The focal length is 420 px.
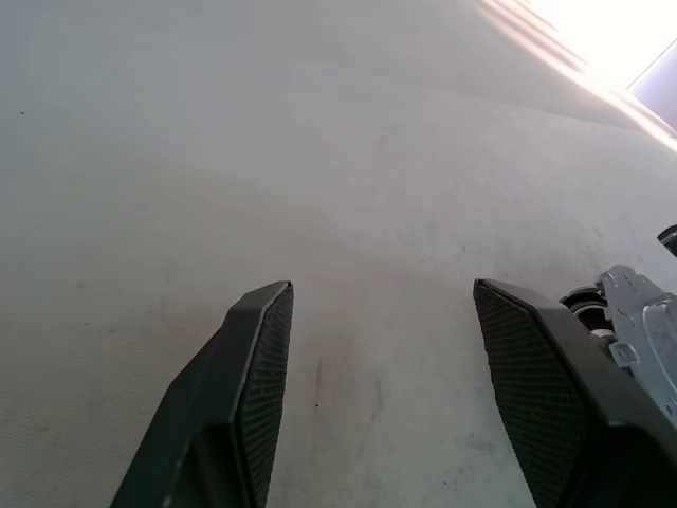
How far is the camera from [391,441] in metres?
0.11

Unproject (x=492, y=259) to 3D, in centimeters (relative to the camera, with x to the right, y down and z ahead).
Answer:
(6.8, 0.2, 18.4)

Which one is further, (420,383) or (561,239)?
(561,239)

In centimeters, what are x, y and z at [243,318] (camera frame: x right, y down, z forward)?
(-1.7, 1.1, 7.6)

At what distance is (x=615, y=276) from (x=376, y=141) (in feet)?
0.39

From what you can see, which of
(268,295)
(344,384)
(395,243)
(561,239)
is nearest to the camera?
(268,295)

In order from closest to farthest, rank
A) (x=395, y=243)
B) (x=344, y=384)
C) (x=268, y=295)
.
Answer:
1. (x=268, y=295)
2. (x=344, y=384)
3. (x=395, y=243)

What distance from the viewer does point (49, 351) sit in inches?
3.74

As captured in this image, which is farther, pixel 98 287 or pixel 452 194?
pixel 452 194

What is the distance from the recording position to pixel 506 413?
8.2 centimetres

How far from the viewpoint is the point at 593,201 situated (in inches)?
10.35

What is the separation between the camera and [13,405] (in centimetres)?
8.6

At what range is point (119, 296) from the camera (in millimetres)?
109

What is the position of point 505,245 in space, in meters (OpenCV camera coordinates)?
(0.078, -0.005, 0.195)

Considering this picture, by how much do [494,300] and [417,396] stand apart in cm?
4.6

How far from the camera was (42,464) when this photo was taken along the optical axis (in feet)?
0.27

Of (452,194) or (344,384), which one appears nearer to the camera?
(344,384)

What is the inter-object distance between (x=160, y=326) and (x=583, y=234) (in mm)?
223

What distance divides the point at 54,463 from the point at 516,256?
182 millimetres

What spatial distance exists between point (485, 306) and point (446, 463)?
48mm

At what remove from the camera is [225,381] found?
6.3 centimetres

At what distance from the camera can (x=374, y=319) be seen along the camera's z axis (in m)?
0.13

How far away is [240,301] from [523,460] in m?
0.06
